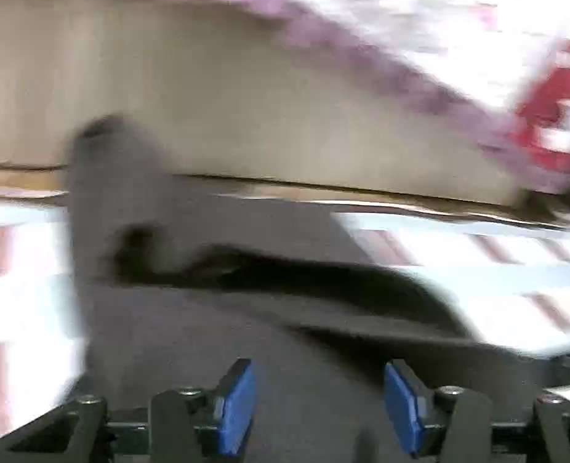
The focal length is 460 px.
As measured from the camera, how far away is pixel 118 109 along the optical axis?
0.428m

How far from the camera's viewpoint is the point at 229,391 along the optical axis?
4.45 inches

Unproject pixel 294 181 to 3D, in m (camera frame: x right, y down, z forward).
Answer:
(0.011, -0.060, 0.562)

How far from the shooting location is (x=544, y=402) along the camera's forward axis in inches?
3.46

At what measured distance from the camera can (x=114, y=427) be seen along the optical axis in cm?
8.9

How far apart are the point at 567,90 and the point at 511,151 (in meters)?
0.145

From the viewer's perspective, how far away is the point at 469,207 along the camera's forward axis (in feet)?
2.275

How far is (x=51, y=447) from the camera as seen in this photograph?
0.079m

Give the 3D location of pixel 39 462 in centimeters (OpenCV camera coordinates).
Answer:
(-4.3, 3.8, 6.4)

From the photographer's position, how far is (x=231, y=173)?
0.521 metres

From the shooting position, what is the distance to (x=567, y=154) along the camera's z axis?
26.83 inches

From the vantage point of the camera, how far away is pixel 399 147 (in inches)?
23.45

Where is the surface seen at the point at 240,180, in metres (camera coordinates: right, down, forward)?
(-0.052, -0.060, 0.541)

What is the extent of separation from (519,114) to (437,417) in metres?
0.658

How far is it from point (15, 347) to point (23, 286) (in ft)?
0.189

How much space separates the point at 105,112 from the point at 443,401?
16.54 inches
